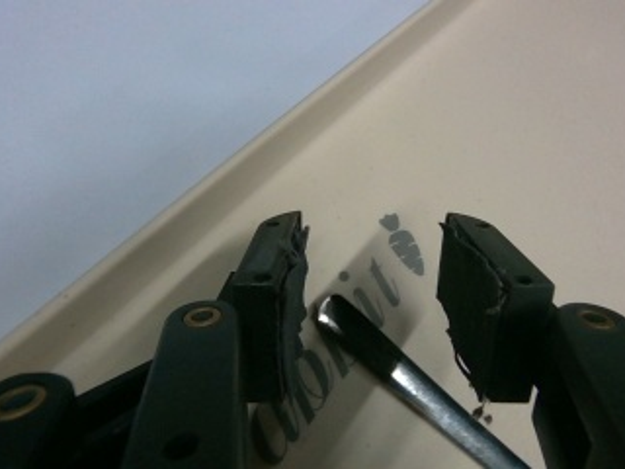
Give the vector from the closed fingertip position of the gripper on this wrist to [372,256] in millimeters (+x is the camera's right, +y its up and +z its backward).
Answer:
(1, 1, -6)

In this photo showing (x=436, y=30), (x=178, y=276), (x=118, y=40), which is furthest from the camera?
(x=436, y=30)

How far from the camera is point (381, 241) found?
0.122 meters

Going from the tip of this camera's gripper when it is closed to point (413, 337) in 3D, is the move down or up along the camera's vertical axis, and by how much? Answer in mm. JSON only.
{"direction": "down", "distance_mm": 20}

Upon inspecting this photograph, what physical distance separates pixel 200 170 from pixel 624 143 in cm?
16.6

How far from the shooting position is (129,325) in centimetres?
9.8

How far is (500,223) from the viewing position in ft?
0.441

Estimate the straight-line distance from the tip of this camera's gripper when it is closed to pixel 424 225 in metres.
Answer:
0.026

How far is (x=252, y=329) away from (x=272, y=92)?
9.1cm

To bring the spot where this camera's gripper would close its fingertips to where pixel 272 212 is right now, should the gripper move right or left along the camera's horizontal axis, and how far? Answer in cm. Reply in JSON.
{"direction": "left", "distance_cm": 2.6}

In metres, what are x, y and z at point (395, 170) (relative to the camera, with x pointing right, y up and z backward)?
(0.026, 0.020, -0.133)

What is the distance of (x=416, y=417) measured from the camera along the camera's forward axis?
0.104 metres

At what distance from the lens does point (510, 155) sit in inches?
5.81

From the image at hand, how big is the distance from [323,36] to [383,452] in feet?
0.448

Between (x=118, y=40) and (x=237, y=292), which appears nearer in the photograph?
(x=237, y=292)

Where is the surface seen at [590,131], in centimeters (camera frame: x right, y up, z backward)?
(11.1, 4.1, -16.3)

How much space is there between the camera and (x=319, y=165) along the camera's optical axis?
127 millimetres

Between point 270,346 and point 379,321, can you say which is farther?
point 379,321

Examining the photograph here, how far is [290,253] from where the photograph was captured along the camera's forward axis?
0.273 ft

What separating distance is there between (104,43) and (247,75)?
0.043m

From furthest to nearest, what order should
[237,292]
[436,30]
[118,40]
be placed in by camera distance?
[436,30] > [118,40] > [237,292]

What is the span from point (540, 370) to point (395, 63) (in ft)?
0.377

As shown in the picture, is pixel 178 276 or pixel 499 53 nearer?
pixel 178 276

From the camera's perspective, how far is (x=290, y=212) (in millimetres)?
115

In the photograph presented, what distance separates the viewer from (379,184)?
12.9cm

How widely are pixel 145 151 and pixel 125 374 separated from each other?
71mm

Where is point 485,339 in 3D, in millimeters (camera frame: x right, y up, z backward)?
(32, -19, -76)
